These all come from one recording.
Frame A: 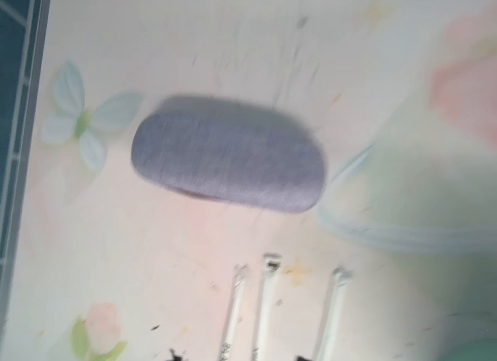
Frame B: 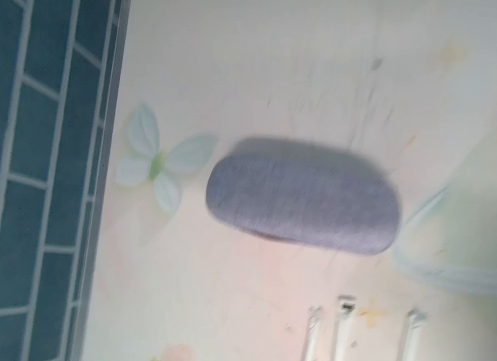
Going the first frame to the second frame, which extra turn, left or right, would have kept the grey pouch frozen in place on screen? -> right
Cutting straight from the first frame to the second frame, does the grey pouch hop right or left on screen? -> right
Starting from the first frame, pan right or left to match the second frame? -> left
